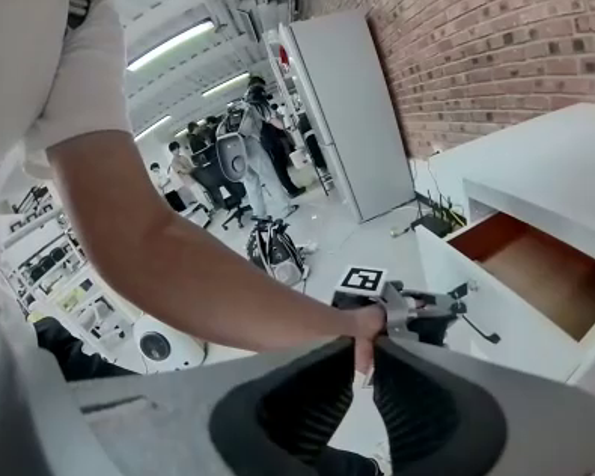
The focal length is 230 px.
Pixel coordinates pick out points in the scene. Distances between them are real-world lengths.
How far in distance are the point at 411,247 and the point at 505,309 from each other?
1161 mm

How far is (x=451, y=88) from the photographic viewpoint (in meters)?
0.80

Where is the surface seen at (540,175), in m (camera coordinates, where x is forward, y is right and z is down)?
(0.170, 0.289, -0.076)

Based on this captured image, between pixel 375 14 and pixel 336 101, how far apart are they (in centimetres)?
68.2

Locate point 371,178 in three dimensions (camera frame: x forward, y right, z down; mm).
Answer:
(1590, 536, -446)

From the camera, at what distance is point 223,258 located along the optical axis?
0.24 metres

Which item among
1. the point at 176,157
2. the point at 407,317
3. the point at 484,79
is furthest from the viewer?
the point at 176,157

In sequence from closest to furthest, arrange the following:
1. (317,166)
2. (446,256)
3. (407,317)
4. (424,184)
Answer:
(407,317), (446,256), (424,184), (317,166)

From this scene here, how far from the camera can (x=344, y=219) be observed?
1991mm

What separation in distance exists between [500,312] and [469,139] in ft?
3.50

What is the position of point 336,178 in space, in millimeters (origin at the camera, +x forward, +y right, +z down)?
(1726, 294, -466)

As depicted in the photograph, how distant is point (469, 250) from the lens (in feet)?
1.17

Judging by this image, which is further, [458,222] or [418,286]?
[458,222]

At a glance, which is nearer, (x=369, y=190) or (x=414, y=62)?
(x=414, y=62)

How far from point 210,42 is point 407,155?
4.34 m

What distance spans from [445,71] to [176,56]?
15.570ft

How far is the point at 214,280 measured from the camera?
226mm

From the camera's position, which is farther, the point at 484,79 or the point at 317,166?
the point at 317,166

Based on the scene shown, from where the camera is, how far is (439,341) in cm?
26.4

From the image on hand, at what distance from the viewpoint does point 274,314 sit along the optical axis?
239 mm

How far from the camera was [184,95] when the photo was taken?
15.290 ft

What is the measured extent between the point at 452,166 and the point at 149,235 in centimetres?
39.7

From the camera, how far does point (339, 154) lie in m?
1.50
